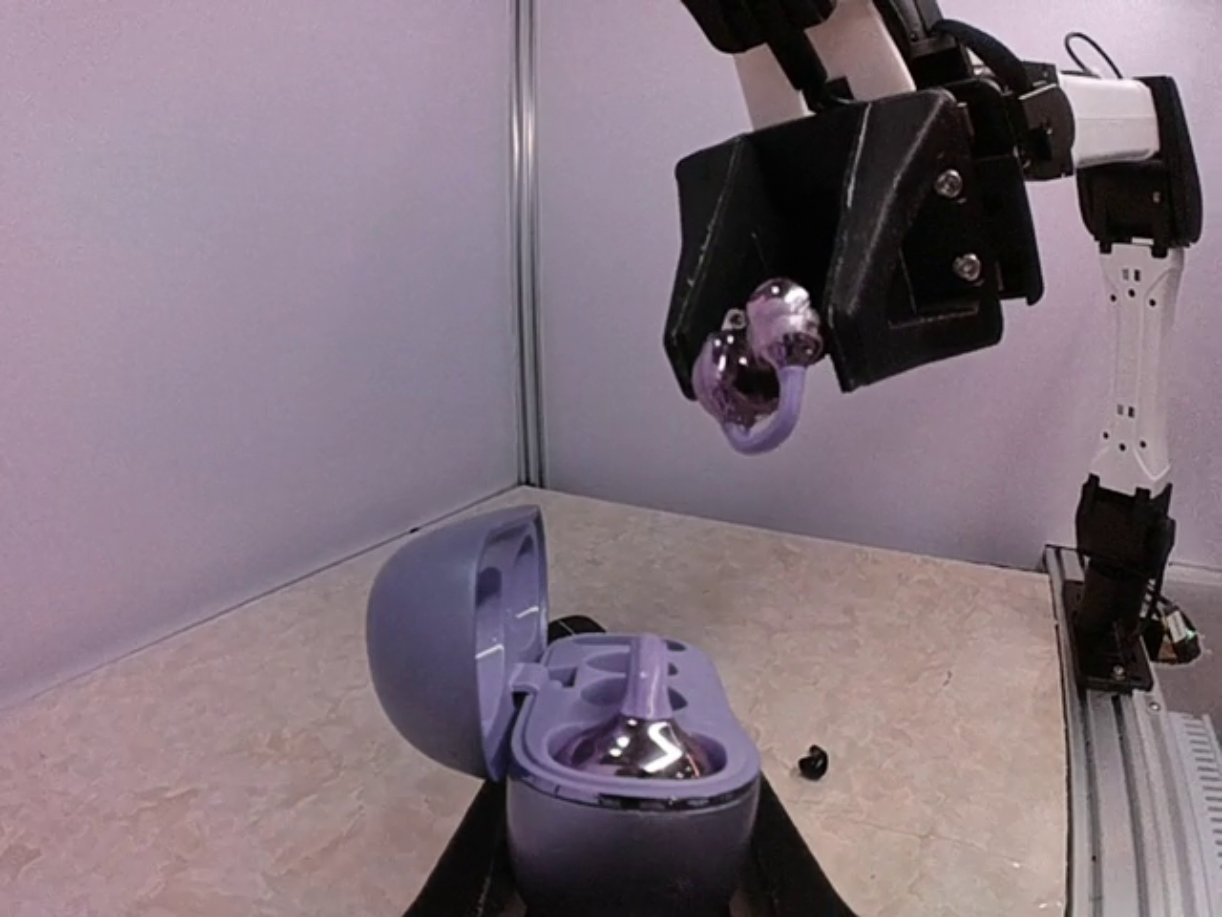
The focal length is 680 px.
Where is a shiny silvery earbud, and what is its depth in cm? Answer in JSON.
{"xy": [749, 377], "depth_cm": 11.4}
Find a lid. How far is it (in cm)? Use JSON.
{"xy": [455, 621], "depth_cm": 6.0}
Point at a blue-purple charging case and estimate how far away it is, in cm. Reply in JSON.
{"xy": [669, 858], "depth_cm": 5.8}
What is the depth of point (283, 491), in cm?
66.8
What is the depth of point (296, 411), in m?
0.67
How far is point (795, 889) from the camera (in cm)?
5.6
